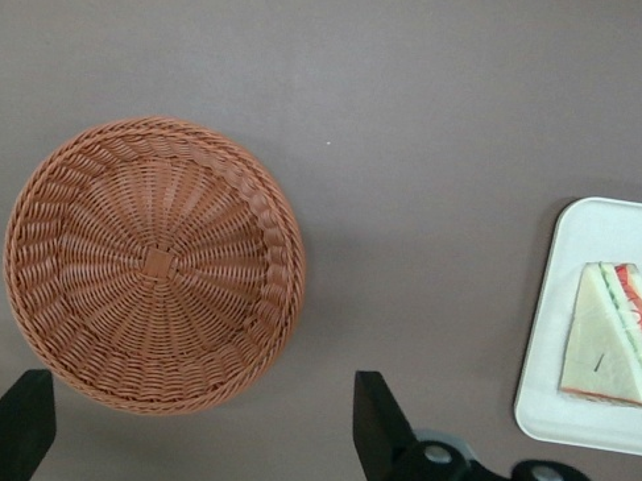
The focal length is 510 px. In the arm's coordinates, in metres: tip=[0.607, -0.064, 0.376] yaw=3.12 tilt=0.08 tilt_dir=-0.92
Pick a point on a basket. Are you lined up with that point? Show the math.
Basket: at (153, 265)
Spot straight below the gripper: (249, 229)
Gap right in the picture ≈ -0.100 m
Gap up in the picture ≈ -0.037 m
Picture right, in the arm's axes = (cos(yaw), sin(yaw)) = (cos(3.12), sin(3.12)) = (-1.000, 0.022)
Picture up, in the arm's axes = (-sin(yaw), cos(yaw)) = (-0.022, -1.000)
Move = gap right × picture right + gap up × picture up = -0.100 × (-1.000, 0.022) + (-0.037) × (-0.022, -1.000) = (0.101, 0.035) m
Goal = tip + move = (0.607, -0.064) + (0.101, 0.035) = (0.708, -0.029) m
Length of the move = √(0.101² + 0.035²) = 0.107 m
Lined up (within 0.02 m)? 0.107 ≥ 0.02, so no
